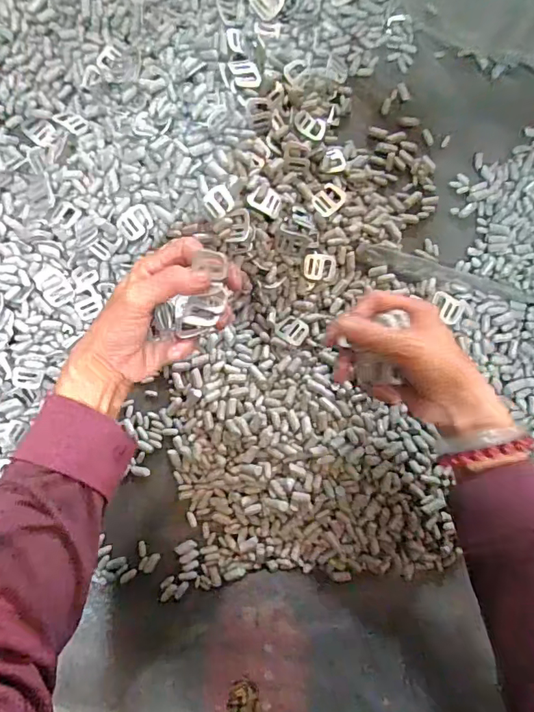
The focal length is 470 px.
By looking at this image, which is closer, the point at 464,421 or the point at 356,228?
the point at 464,421

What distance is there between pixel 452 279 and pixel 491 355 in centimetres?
8.8

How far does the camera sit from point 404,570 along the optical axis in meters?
0.47

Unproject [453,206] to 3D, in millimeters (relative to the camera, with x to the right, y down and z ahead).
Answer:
(199, -160, 506)

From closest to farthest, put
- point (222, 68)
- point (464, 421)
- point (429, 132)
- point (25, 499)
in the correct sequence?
1. point (25, 499)
2. point (464, 421)
3. point (222, 68)
4. point (429, 132)

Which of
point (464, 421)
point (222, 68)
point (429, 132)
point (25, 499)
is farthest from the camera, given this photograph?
point (429, 132)

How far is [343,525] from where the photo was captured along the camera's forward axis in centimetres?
46.2

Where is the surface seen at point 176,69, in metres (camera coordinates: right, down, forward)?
(-0.089, -0.281, 0.464)

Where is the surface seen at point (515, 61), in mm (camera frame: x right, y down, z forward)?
(265, -314, 503)

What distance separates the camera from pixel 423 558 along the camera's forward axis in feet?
1.53

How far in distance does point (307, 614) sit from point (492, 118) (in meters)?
0.55

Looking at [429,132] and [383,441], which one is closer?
[383,441]

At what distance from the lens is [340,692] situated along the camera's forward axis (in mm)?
425

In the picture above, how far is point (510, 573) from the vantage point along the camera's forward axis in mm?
302

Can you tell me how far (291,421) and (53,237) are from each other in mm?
288

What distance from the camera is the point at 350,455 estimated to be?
0.44m

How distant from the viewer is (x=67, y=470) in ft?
1.01

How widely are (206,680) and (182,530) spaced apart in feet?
0.44

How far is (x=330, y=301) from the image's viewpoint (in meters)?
0.48

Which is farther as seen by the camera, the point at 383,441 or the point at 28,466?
the point at 383,441

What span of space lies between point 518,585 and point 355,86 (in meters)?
0.49

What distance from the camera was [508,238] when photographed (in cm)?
48.9

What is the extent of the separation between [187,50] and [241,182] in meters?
0.15
